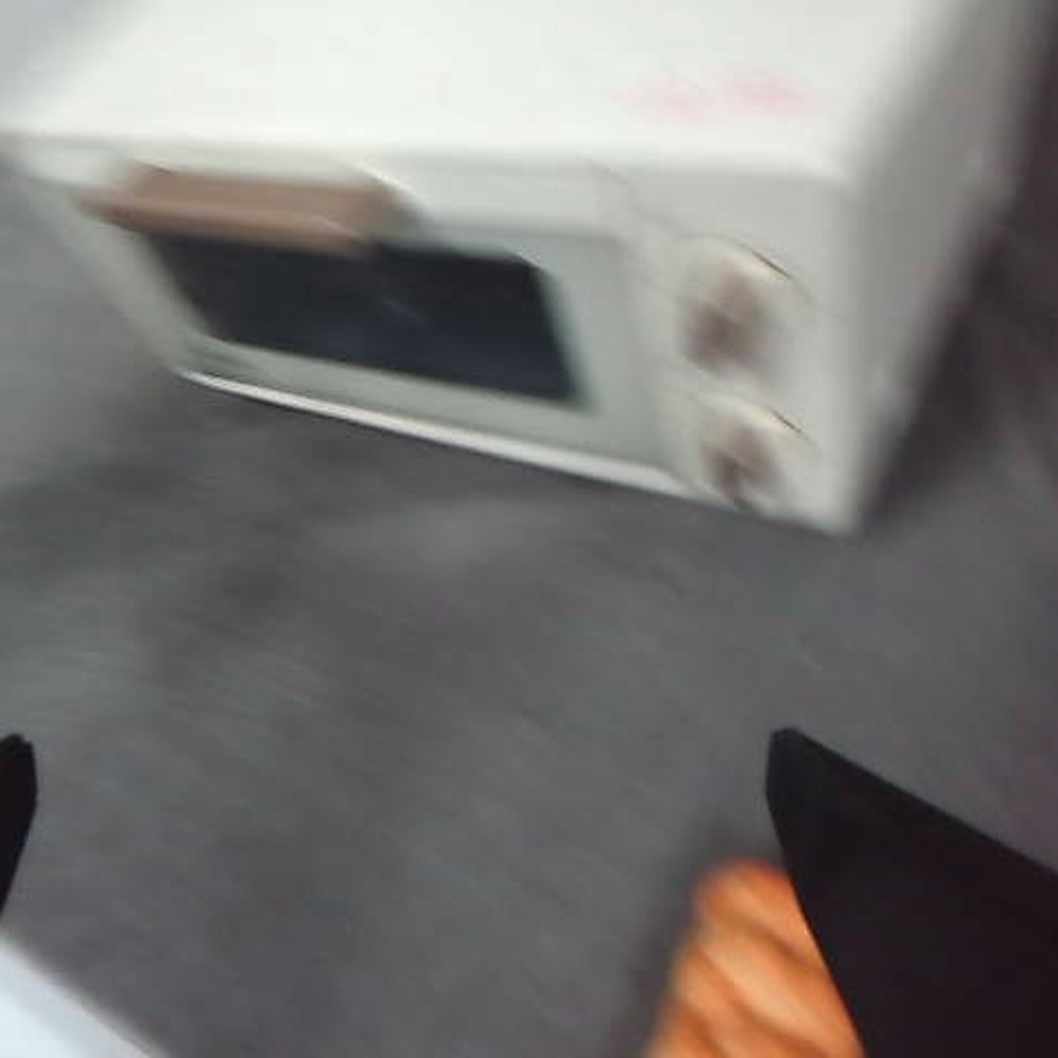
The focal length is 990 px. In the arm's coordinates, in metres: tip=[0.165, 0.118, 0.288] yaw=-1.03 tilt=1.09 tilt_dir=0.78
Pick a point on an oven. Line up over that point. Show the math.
Oven: at (558, 245)
Spot straight below the gripper: below the picture
Offset right in the picture ~ 0.014 m
Offset up in the picture ~ 0.214 m
Picture right, in the arm's axes = (cos(yaw), sin(yaw)) = (cos(-1.03), sin(-1.03)) = (0.515, -0.857)
Picture up, in the arm's axes = (-sin(yaw), cos(yaw)) = (0.857, 0.515)
Move = offset right * picture right + offset up * picture up = 0.014 * (0.515, -0.857) + 0.214 * (0.857, 0.515) = (0.191, 0.098) m
New position = tip + move = (0.165, 0.118) + (0.191, 0.098) = (0.356, 0.216) m
Length of the move = sqrt(0.191**2 + 0.098**2) = 0.215 m
Already lined up (within 0.02 m)? 0.215 >= 0.02, so no
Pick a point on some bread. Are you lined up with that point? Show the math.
Bread: at (761, 970)
Spot straight below the gripper: below the picture
Offset right in the picture ~ 0.020 m
Offset up in the picture ~ 0.029 m
Picture right, in the arm's axes = (cos(yaw), sin(yaw)) = (cos(-1.03), sin(-1.03)) = (0.515, -0.857)
Picture up, in the arm's axes = (-sin(yaw), cos(yaw)) = (0.857, 0.515)
Move = offset right * picture right + offset up * picture up = 0.020 * (0.515, -0.857) + 0.029 * (0.857, 0.515) = (0.035, -0.002) m
New position = tip + move = (0.165, 0.118) + (0.035, -0.002) = (0.200, 0.116) m
Length of the move = sqrt(0.035**2 + (-0.002)**2) = 0.035 m
Lined up (within 0.02 m)? 0.035 >= 0.02, so no
